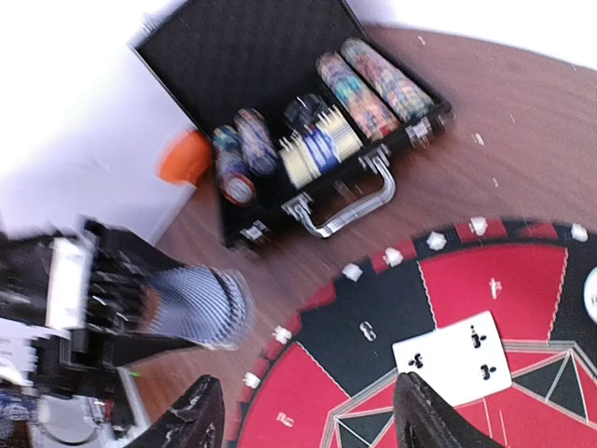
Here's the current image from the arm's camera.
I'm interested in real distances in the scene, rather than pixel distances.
direct distance the spot at pixel (199, 131)–the spot at pixel (208, 391): 457mm.
the spot at pixel (409, 187) distance to camera: 308mm.
camera depth of the spot at pixel (423, 53): 382mm.
the spot at pixel (208, 391)-to-spot at pixel (326, 301) depth gap: 211mm.
the spot at pixel (207, 153) depth: 489mm.
depth order the spot at pixel (199, 131) vs the spot at pixel (515, 67) - farther: The spot at pixel (199, 131).
straight-line distance the spot at pixel (423, 53) to the spot at pixel (326, 301): 356mm.
